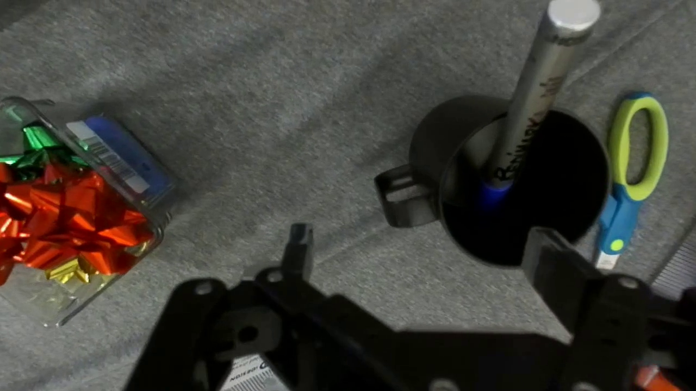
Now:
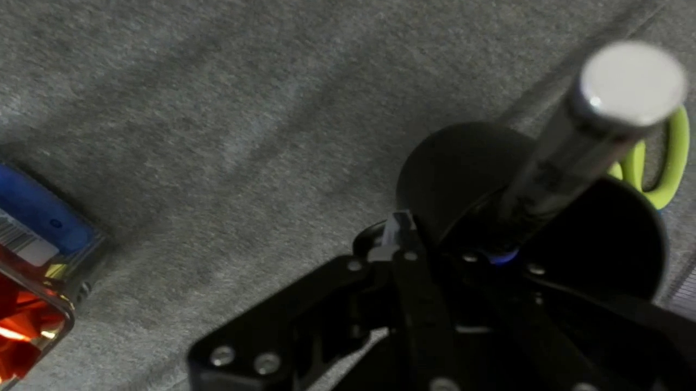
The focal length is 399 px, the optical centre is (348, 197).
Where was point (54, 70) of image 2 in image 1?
[153, 47]
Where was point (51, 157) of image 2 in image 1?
[141, 116]
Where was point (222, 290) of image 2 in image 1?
[263, 241]
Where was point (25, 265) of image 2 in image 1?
[131, 190]
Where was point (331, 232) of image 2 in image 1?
[357, 197]
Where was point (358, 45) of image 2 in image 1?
[394, 43]
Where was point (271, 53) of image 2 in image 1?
[324, 44]
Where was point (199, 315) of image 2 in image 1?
[242, 261]
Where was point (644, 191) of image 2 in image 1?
[628, 183]
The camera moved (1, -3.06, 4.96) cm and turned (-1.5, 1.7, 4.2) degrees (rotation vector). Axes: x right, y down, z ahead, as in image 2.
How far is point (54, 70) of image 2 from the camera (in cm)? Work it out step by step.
Same point in image 1: (153, 47)
Lens distortion: small
Without the rotation = (153, 47) rotated by (1.5, -1.7, -4.2) degrees = (125, 48)
Shift in x = 125 - 54 = 71 px
Pixels from centre = 125 - 348 = -223 px
Depth = (focal length × move right - pixels from centre × move ahead) / shift = (399 × 1 - (-223) × 4.96) / 71 = (399 - (-1106.08)) / 71 = 1505.08 / 71 = 21.2 cm
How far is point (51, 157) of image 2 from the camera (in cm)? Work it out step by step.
Same point in image 1: (141, 116)
Lens distortion: small
Without the rotation = (141, 116) rotated by (1.5, -1.7, -4.2) degrees = (119, 120)
Shift in x = 119 - 51 = 68 px
Pixels from centre = 119 - 348 = -229 px
Depth = (focal length × move right - pixels from centre × move ahead) / shift = (399 × 1 - (-229) × 4.96) / 68 = (399 - (-1135.84)) / 68 = 1534.84 / 68 = 22.6 cm
